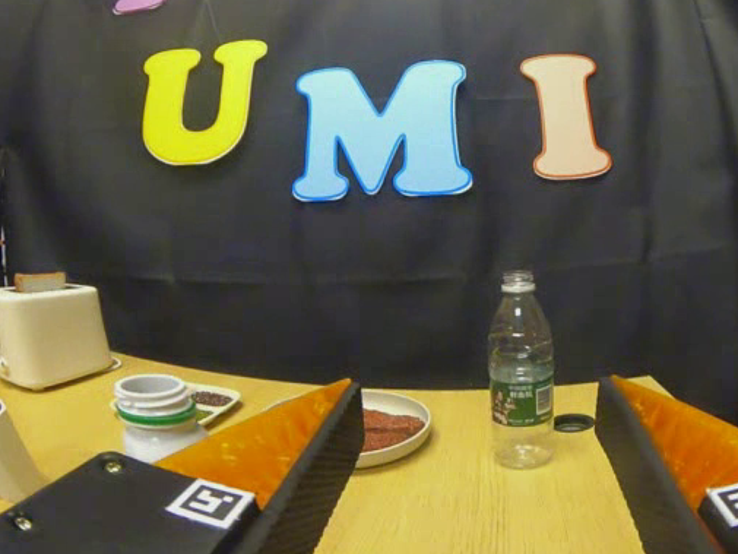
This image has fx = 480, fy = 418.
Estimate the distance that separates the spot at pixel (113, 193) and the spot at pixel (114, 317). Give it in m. 0.35 m
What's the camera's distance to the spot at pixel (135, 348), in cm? 108 cm
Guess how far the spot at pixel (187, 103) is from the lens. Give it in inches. 40 in
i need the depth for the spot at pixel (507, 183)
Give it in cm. 86 cm
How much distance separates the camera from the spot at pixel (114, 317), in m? 1.09 m
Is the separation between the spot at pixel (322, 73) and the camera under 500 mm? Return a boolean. False
